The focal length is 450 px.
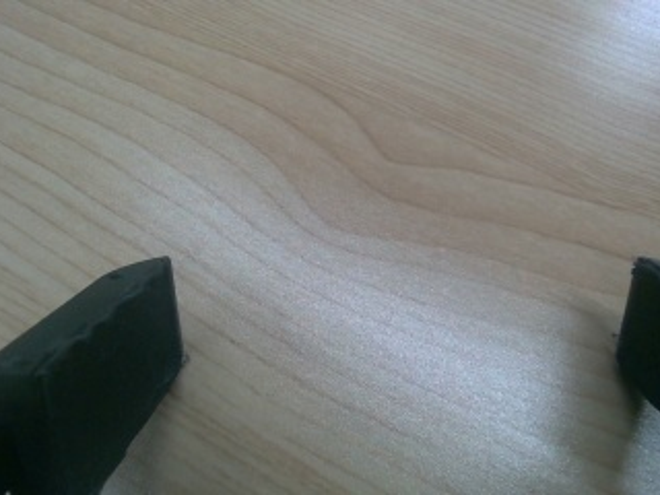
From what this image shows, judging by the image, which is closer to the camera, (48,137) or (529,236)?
(529,236)

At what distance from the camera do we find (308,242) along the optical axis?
109mm

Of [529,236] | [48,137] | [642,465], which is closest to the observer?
[642,465]

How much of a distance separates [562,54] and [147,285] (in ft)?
0.44

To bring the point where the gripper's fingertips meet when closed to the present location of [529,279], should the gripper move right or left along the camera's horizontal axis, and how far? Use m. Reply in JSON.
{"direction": "right", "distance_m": 0.031}

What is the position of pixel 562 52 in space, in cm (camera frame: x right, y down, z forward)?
(7.2, -6.0, 13.3)

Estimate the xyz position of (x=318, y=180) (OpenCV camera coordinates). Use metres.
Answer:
(-0.003, -0.017, 0.117)

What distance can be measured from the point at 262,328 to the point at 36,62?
11.4 cm

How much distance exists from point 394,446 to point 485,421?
0.02 metres

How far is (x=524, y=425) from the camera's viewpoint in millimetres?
89

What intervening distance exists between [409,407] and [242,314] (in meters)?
0.04

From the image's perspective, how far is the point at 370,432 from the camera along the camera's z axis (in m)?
0.09

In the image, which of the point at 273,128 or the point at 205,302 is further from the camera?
the point at 273,128

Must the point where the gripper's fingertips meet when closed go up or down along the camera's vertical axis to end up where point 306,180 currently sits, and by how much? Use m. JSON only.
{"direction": "up", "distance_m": 0.024}

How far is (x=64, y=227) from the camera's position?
11.5 cm

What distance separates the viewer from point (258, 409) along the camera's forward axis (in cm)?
9.3

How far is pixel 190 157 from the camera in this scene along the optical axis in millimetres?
122

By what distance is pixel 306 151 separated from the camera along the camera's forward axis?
4.77 inches

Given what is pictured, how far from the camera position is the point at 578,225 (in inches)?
4.22

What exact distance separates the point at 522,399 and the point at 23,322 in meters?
0.11

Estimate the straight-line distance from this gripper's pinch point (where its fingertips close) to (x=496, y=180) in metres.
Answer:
0.04

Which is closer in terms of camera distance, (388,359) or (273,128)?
(388,359)

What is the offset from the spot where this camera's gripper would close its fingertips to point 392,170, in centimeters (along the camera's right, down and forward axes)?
(0.1, -2.7, 0.5)

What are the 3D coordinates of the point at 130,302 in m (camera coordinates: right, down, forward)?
(-0.030, 0.008, 0.070)

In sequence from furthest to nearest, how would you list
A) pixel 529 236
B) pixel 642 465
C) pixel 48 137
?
pixel 48 137 > pixel 529 236 > pixel 642 465

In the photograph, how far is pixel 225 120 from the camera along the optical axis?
0.13 metres

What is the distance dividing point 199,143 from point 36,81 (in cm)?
5.8
